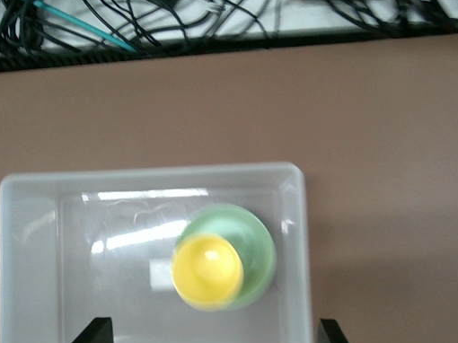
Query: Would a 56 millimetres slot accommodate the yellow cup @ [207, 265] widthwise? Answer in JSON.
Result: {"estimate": false}
